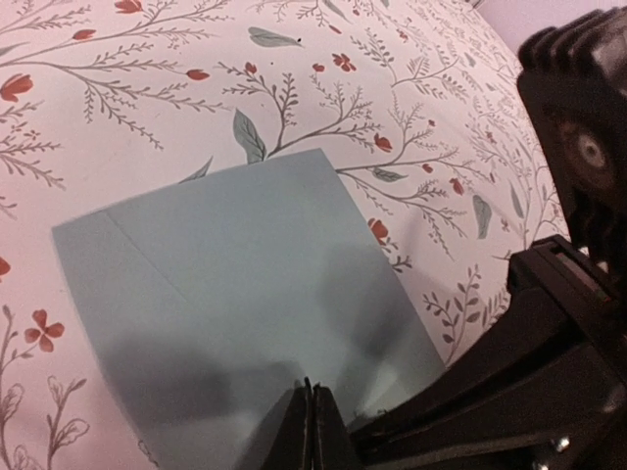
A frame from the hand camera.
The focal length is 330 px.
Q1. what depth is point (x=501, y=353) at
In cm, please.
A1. 8.0 cm

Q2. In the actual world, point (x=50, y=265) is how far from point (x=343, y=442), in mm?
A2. 94 mm

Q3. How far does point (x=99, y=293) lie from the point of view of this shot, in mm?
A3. 83 mm

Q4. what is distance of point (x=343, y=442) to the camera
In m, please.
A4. 0.064 m

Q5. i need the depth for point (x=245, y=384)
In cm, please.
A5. 9.3 cm

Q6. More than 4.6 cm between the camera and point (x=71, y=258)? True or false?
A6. true

